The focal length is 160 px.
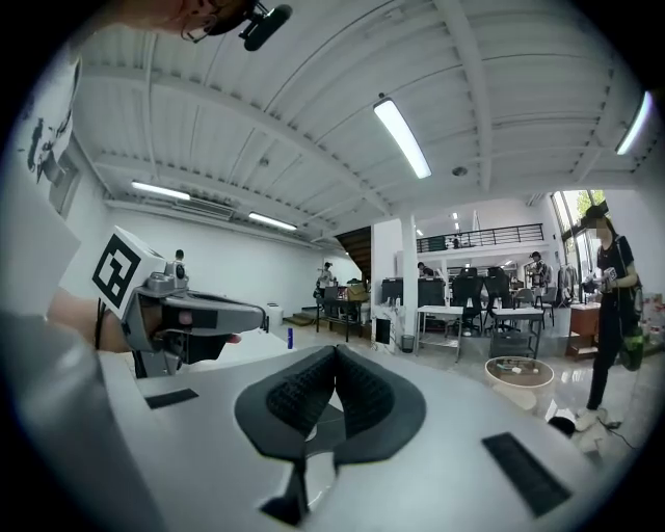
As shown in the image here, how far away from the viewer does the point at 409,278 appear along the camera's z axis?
2998 mm

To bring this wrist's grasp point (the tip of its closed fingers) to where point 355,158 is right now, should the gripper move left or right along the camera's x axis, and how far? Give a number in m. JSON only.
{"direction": "right", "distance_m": 0.328}

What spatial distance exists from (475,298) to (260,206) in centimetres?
471.9

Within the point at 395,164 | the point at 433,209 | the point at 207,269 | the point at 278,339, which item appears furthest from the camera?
the point at 207,269

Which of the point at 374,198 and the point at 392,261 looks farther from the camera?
the point at 392,261

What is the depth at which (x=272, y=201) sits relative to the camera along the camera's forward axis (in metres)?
3.29

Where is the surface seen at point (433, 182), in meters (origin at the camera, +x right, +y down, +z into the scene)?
(1.858, -1.575, 2.473)

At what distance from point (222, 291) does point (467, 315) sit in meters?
5.79

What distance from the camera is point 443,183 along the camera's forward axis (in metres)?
2.44

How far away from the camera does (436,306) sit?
275.7cm

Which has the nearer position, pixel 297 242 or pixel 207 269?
pixel 207 269

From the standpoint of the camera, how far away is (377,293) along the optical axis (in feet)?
12.50

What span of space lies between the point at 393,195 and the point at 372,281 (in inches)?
80.43

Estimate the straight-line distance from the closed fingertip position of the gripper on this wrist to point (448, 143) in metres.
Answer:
2.79

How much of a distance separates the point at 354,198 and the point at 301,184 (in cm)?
107.3

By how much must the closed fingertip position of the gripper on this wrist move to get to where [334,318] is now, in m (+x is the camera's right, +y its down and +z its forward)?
(-0.022, 1.385, 4.053)

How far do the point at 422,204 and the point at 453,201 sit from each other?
2.141 feet

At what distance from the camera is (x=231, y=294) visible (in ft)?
13.06

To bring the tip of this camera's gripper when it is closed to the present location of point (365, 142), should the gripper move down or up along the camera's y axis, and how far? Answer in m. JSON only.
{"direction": "up", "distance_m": 1.761}

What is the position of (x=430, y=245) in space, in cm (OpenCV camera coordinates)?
(529.0, -111.3, 789.4)

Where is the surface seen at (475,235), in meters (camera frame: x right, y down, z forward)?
(7.163, -1.559, 6.384)

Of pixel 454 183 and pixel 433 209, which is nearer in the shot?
pixel 454 183

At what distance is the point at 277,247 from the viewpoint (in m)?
5.08

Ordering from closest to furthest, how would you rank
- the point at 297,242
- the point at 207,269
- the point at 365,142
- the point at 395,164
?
1. the point at 365,142
2. the point at 395,164
3. the point at 207,269
4. the point at 297,242

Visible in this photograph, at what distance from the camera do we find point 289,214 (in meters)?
3.60

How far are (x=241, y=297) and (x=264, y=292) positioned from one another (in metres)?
0.73

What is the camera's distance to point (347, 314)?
3.68 metres
